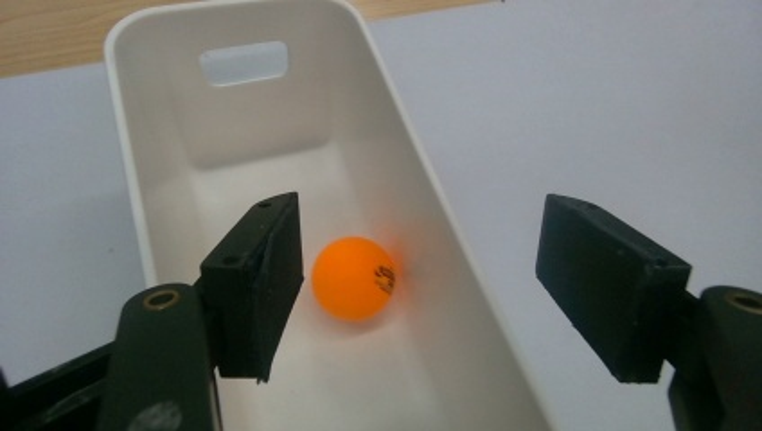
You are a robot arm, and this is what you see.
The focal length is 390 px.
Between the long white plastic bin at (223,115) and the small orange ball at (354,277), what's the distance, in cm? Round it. 11 cm
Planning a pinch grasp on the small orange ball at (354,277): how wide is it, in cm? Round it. 4 cm
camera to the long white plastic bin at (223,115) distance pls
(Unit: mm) 208 mm
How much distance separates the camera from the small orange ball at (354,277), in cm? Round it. 19 cm
